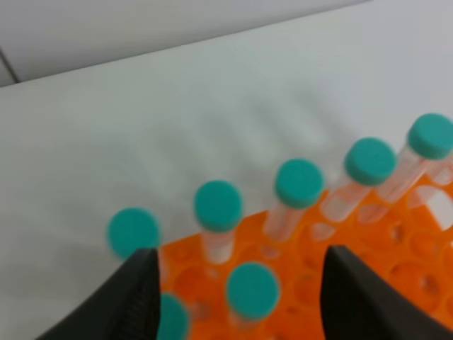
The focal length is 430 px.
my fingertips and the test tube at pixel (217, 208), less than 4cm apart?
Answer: No.
